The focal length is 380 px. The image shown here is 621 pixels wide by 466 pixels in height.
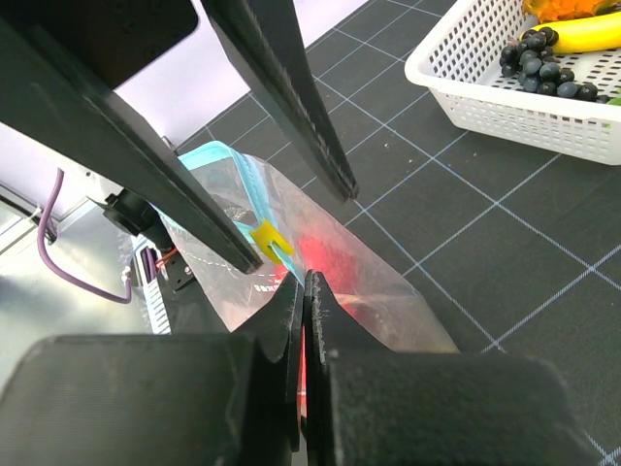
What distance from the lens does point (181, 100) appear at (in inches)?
30.37

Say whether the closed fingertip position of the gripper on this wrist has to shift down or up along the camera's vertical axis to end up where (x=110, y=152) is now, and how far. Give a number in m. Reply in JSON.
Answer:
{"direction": "up", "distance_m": 0.035}

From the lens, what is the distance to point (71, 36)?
4.09 inches

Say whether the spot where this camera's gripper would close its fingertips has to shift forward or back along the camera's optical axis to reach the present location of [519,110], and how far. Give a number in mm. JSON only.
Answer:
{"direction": "forward", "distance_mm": 213}

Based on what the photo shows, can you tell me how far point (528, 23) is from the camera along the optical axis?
1.672 ft

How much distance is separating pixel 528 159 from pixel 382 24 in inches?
16.54

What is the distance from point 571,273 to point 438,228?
131 millimetres

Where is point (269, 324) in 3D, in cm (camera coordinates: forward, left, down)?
(8.9, 1.0, 2.2)

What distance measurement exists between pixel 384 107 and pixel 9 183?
717 mm

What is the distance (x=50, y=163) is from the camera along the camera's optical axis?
733 mm

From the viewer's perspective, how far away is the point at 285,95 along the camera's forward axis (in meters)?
0.092

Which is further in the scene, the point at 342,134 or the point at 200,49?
the point at 200,49

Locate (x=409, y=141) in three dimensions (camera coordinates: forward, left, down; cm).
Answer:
(50.8, -13.1, -12.2)

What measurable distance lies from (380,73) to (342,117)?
0.344ft

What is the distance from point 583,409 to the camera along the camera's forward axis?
0.286 metres

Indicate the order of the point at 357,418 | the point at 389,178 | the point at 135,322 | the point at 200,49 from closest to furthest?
the point at 357,418 < the point at 389,178 < the point at 135,322 < the point at 200,49

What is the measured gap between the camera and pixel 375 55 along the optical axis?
2.123 feet

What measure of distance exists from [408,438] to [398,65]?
0.656 metres

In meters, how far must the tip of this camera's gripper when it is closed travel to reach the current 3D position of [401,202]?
0.334

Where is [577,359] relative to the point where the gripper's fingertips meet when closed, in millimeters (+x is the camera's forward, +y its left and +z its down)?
(155, -218, 85)

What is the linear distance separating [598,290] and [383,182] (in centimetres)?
25.4

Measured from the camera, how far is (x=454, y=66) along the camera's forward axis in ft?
1.516

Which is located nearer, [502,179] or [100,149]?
[100,149]

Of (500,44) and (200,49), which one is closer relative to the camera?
(500,44)

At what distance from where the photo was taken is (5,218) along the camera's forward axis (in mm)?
864

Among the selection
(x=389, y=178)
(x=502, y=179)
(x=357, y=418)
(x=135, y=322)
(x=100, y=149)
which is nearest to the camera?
(x=357, y=418)

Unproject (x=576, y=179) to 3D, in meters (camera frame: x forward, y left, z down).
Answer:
(0.384, -0.271, -0.055)
